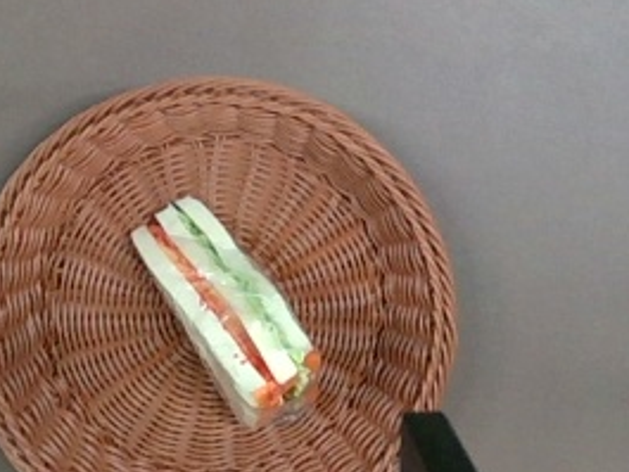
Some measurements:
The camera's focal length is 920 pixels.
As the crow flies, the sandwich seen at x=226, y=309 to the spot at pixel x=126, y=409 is 0.136 m.
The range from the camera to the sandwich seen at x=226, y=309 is 0.513 m.
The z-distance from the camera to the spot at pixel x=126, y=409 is 0.603 m.
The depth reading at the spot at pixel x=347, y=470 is 0.596 m.
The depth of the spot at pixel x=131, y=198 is 0.581 m.
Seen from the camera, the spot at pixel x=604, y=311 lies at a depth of 0.640 m.
